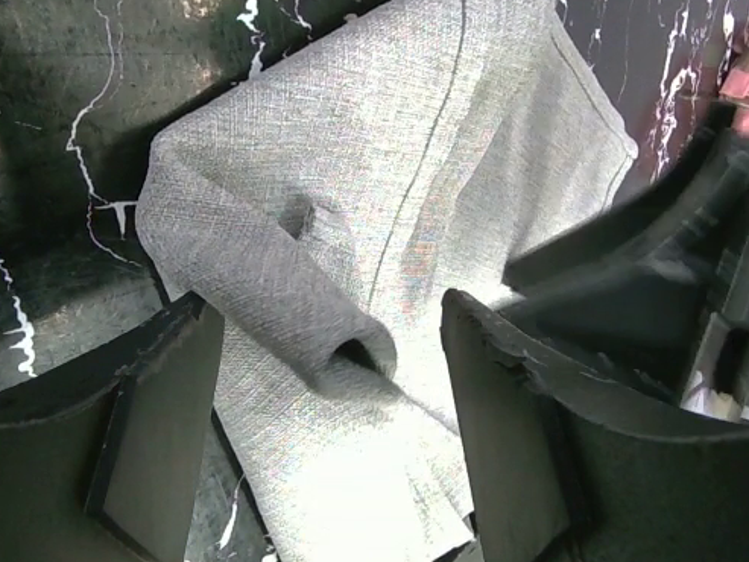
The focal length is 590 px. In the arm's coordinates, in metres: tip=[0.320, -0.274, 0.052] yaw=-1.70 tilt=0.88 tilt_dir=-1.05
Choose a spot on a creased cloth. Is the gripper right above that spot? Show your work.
Creased cloth: pixel (369, 178)
Where the gripper would land: (303, 282)
Error right in the picture ≈ 0.047 m
Error up in the picture ≈ 0.014 m
Picture right, in the arm's axes = (cos(yaw), sin(yaw)) = (cos(-1.70), sin(-1.70)) = (-0.129, -0.992)
Picture up, in the arm's axes = (-sin(yaw), cos(yaw)) = (0.992, -0.129)
Move = error right × picture right + error up × picture up = 0.047 × (-0.129, -0.992) + 0.014 × (0.992, -0.129) = (0.008, -0.048) m
Goal = tip + move = (0.320, -0.274) + (0.008, -0.048) = (0.328, -0.322) m
Distance to move = √(0.008² + (-0.048)²) = 0.049 m
Lined up (within 0.02 m)? 0.049 ≥ 0.02, so no
